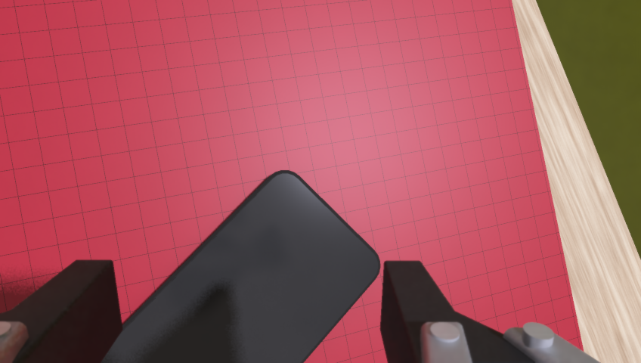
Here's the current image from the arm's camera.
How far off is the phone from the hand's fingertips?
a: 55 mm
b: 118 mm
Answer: b
